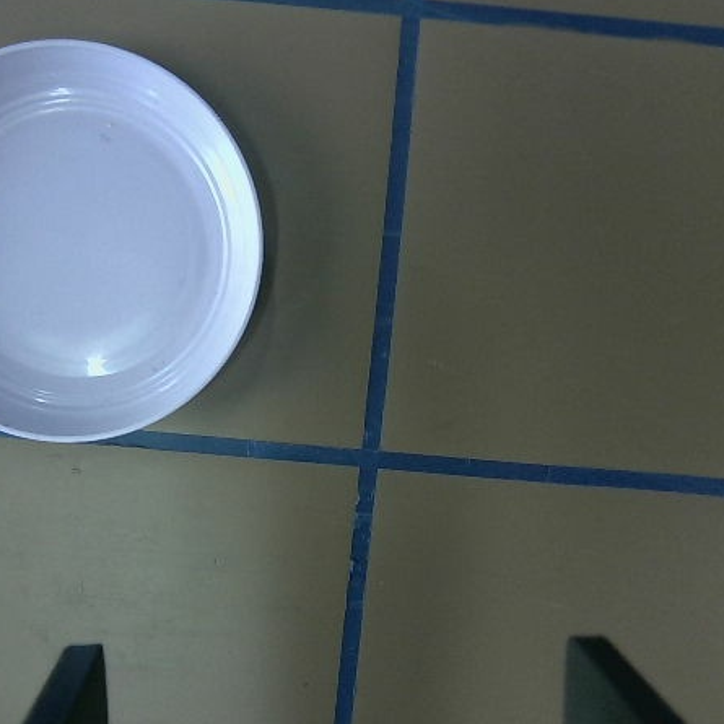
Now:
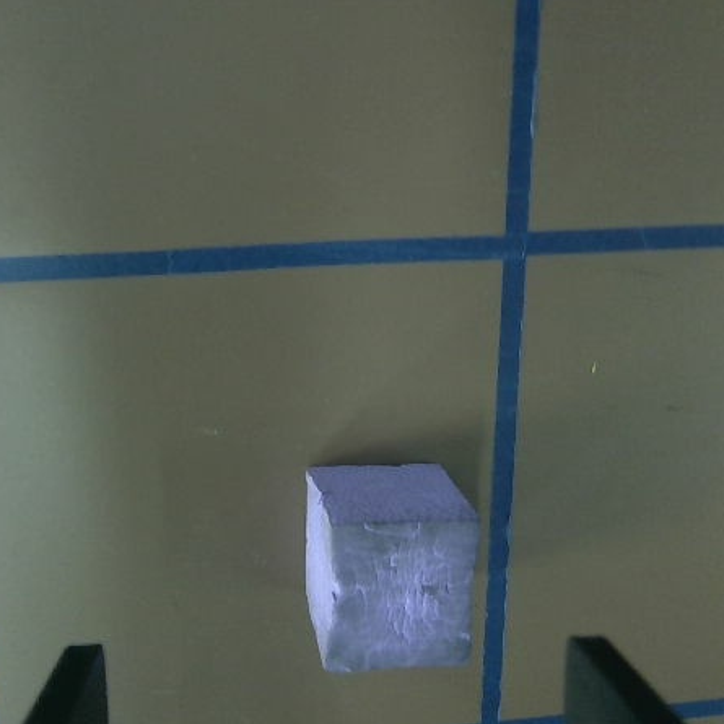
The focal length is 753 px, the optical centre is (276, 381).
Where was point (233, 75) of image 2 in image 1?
[615, 351]
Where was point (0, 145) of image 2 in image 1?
[446, 379]
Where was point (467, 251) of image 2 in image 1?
out of view
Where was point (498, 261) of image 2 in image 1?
out of view
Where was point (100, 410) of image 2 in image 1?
[476, 576]
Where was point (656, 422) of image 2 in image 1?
out of view
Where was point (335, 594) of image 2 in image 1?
out of view
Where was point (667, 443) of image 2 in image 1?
out of view
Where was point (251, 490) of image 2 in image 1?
hidden
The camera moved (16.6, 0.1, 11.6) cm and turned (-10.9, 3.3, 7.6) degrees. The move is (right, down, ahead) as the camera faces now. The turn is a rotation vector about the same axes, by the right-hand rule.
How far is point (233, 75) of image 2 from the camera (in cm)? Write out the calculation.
Match in image 1: (615, 351)
Lens distortion: small
With the camera's turn undone = (615, 351) rotated by (10.9, -3.3, -7.6) degrees = (557, 165)
Parallax in x = 557 − 233 = 324 px
Pixels from centre = 557 − 276 = 281 px
Depth = (focal length × move right − pixels from centre × move ahead) / parallax = (753 × 16.6 − 281 × 11.6) / 324 = (12499.8 − 3259.6) / 324 = 9240.2 / 324 = 28.5 cm
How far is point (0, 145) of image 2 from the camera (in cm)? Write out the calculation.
Match in image 1: (446, 379)
Lens distortion: small
With the camera's turn undone = (446, 379) rotated by (10.9, -3.3, -7.6) degrees = (393, 215)
Parallax in x = 393 − 0 = 393 px
Pixels from centre = 393 − 276 = 117 px
Depth = (focal length × move right − pixels from centre × move ahead) / parallax = (753 × 16.6 − 117 × 11.6) / 393 = (12499.8 − 1357.2) / 393 = 11142.6 / 393 = 28.4 cm
